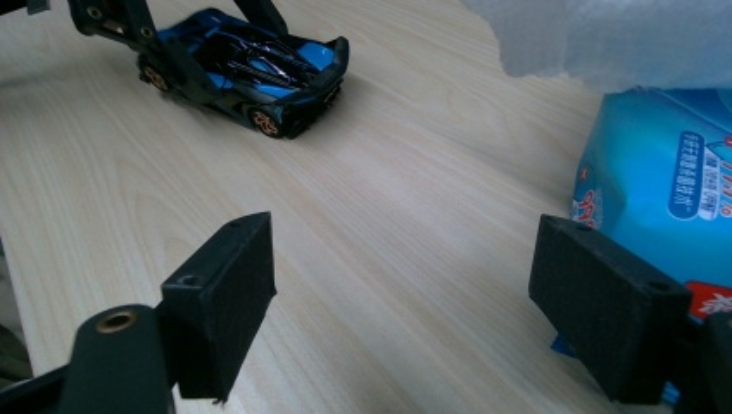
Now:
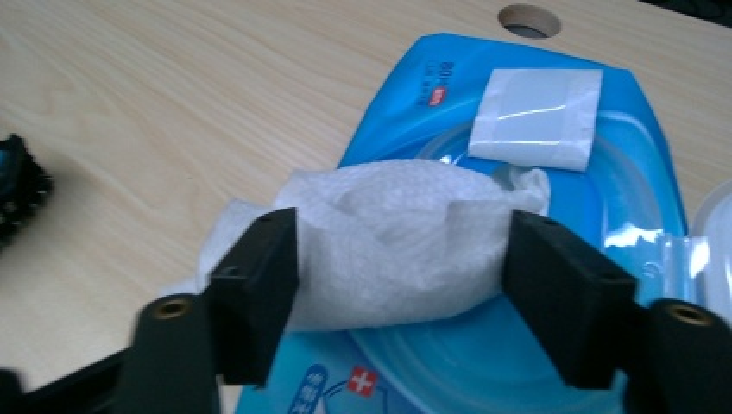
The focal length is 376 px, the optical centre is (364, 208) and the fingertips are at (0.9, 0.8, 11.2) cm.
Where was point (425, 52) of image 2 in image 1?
out of view
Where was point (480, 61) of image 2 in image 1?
out of view
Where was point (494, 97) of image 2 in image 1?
out of view
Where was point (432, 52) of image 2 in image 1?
out of view
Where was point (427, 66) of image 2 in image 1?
out of view
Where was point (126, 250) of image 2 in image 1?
[409, 132]
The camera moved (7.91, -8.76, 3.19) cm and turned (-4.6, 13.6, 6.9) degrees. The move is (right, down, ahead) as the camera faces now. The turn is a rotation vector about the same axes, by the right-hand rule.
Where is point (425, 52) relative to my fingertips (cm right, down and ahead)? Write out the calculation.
Same point in image 1: out of view, so can't triangulate
Estimated depth ≈ 16.8 cm
Right of the camera = (x - centre x) · depth / focal length = (425 - 364) · 16.8 / 376 = 2.7 cm
Down from the camera = (y - centre y) · depth / focal length = (52 - 208) · 16.8 / 376 = -7.0 cm
From the fingertips = (right, down, depth) - fingertips = (2.7, -7.0, 16.8) - (0.9, 0.8, 11.2) = (1.8, -7.8, 5.6) cm
Would closing now pinch that exact spot? no
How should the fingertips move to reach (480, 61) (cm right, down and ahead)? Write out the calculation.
Same point in image 1: out of view, so can't triangulate
Estimated depth ≈ 15.8 cm
Right of the camera = (x - centre x) · depth / focal length = (480 - 364) · 15.8 / 376 = 4.9 cm
Down from the camera = (y - centre y) · depth / focal length = (61 - 208) · 15.8 / 376 = -6.2 cm
From the fingertips = (right, down, depth) - fingertips = (4.9, -6.2, 15.8) - (0.9, 0.8, 11.2) = (4.0, -7.0, 4.6) cm
Would closing now pinch that exact spot? no
